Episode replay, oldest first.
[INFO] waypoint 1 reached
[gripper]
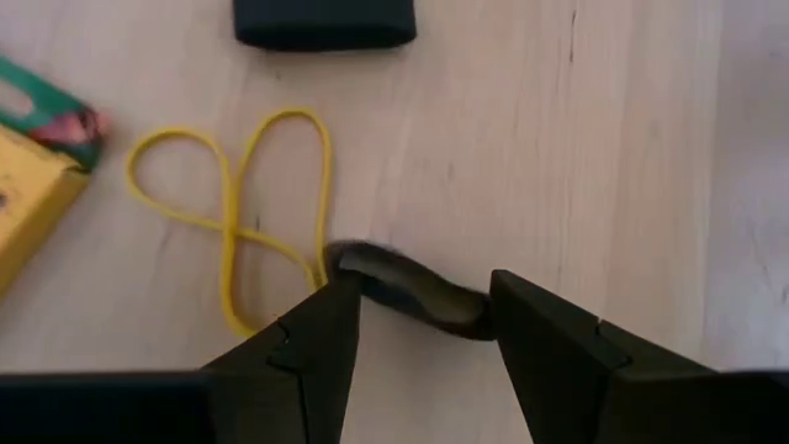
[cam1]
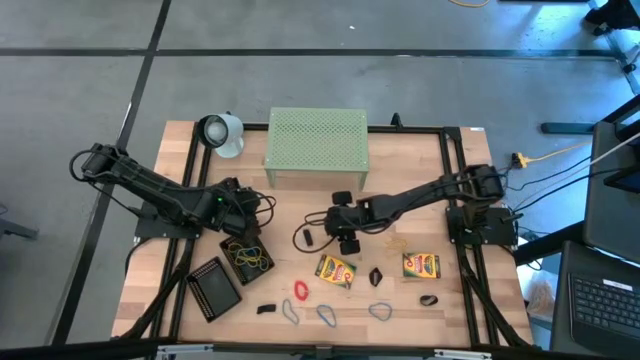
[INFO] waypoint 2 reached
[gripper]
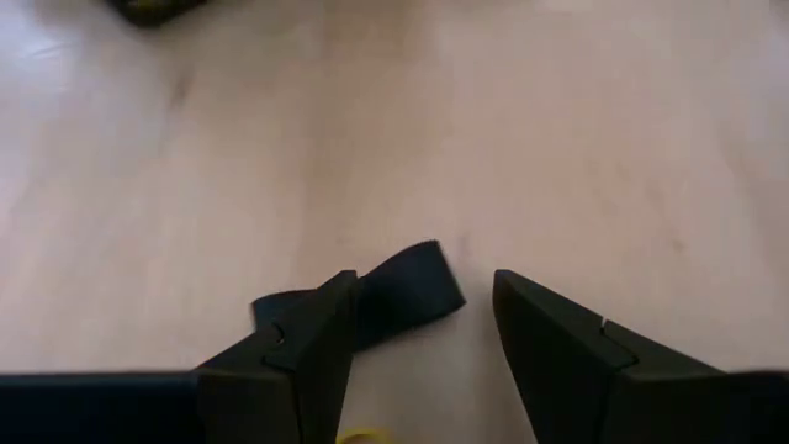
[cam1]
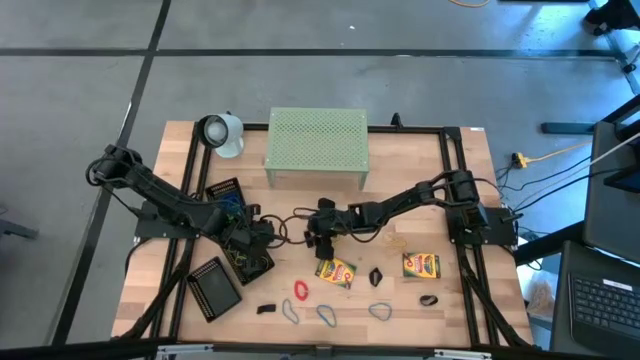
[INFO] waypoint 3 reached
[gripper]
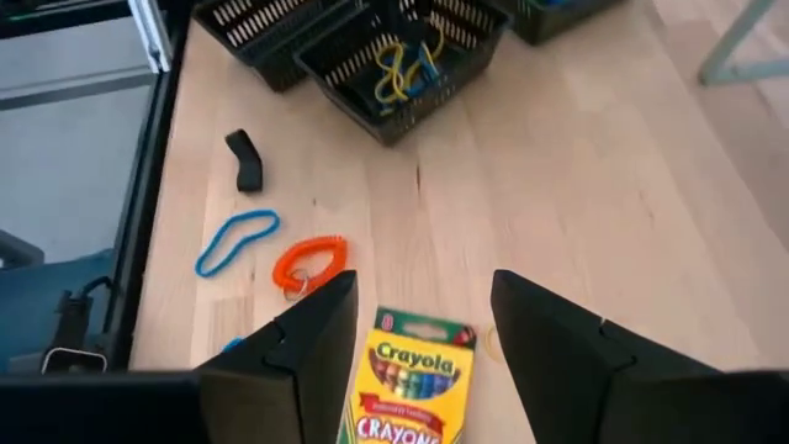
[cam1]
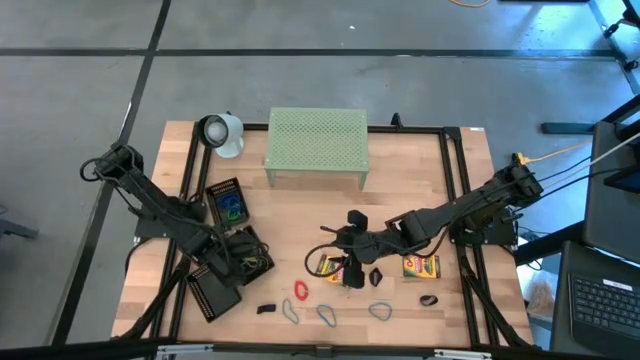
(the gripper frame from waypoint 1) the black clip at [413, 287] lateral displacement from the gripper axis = left 5mm
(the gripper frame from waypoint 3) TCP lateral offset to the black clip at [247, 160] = left 137mm
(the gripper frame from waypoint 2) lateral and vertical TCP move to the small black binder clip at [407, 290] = left 7mm / down 1mm
